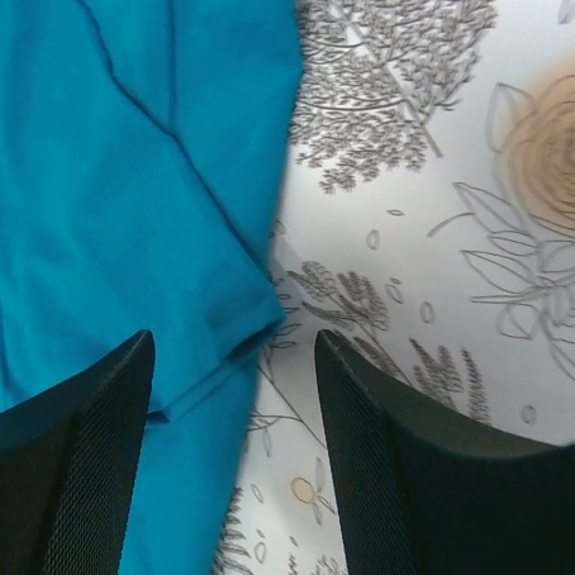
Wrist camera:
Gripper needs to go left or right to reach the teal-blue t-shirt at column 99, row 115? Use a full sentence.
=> To grasp the teal-blue t-shirt at column 99, row 115, the jaws have to slide left.
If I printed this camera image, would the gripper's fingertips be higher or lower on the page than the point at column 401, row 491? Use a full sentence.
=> The gripper's fingertips are higher in the camera image.
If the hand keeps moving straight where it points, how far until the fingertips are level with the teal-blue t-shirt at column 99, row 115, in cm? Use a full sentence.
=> The forward distance from the fingertips along the tool axis to the teal-blue t-shirt at column 99, row 115 is 7.8cm.
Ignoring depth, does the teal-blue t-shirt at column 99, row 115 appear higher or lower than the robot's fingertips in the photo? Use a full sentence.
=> In the photo, the teal-blue t-shirt at column 99, row 115 appears higher than the robot's fingertips.
